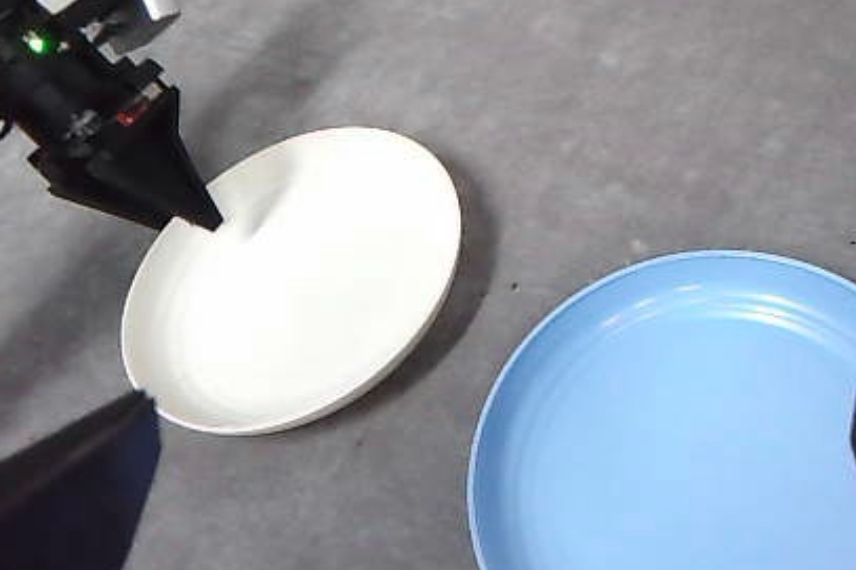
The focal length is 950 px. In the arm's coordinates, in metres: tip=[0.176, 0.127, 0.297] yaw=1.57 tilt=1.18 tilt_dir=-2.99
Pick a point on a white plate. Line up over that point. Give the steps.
White plate: pixel (299, 278)
Spot straight below the gripper: below the image
Offset right in the image ≈ -0.218 m
Offset up in the image ≈ 0.280 m
Image right, in the arm's axes = (cos(yaw), sin(yaw)) = (cos(1.57), sin(1.57)) = (0.001, 1.000)
Image up, in the arm's axes = (-sin(yaw), cos(yaw)) = (-1.000, 0.001)
Move = offset right · image right + offset up · image up = -0.218 · (0.001, 1.000) + 0.280 · (-1.000, 0.001) = (-0.280, -0.218) m
New position = tip + move = (0.176, 0.127) + (-0.280, -0.218) = (-0.104, -0.091) m
Distance to move = √((-0.280)² + (-0.218)²) = 0.355 m
Lined up before the move (within 0.02 m)? 0.355 ≥ 0.02, so no
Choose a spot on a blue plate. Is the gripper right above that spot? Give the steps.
Blue plate: pixel (699, 467)
Spot straight below the gripper: below the image
Offset right in the image ≈ -0.012 m
Offset up in the image ≈ 0.131 m
Image right, in the arm's axes = (cos(yaw), sin(yaw)) = (cos(1.57), sin(1.57)) = (0.001, 1.000)
Image up, in the arm's axes = (-sin(yaw), cos(yaw)) = (-1.000, 0.001)
Move = offset right · image right + offset up · image up = -0.012 · (0.001, 1.000) + 0.131 · (-1.000, 0.001) = (-0.131, -0.012) m
New position = tip + move = (0.176, 0.127) + (-0.131, -0.012) = (0.045, 0.115) m
Distance to move = √((-0.131)² + (-0.012)²) = 0.132 m
Lined up (within 0.02 m)? 0.132 ≥ 0.02, so no
